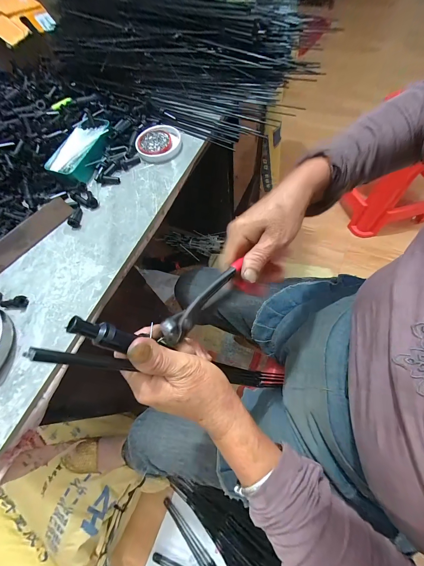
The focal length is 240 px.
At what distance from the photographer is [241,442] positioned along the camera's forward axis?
0.658 feet

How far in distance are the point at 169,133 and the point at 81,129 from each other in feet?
0.61

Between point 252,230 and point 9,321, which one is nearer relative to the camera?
point 252,230

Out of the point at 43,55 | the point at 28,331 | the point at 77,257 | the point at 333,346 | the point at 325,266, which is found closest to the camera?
the point at 333,346

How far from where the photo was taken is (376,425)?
0.21 m

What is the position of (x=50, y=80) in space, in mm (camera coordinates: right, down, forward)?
(-426, -534, 630)

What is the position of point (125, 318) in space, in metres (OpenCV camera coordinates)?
(-0.242, 0.099, 0.666)

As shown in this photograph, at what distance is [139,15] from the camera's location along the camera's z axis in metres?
0.53

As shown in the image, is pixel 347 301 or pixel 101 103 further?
pixel 101 103

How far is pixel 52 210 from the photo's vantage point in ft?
1.39

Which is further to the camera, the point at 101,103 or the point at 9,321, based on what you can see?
the point at 101,103

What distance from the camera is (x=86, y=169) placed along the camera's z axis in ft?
1.53

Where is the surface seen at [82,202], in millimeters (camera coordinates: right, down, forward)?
(-239, -149, 442)

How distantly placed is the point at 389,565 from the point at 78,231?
0.54 metres

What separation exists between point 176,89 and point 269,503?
0.73m

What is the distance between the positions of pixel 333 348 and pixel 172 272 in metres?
1.05

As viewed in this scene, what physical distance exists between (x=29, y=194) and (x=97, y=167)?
0.14m

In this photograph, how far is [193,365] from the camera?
0.667 feet

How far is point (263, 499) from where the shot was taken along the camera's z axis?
0.631 feet

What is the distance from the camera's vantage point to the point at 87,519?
2.278 ft

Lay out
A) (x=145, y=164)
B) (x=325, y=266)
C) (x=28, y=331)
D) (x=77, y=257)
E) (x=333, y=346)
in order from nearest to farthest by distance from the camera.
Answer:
(x=333, y=346), (x=28, y=331), (x=77, y=257), (x=145, y=164), (x=325, y=266)

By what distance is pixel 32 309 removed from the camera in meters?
0.37

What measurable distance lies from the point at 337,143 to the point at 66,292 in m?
0.42
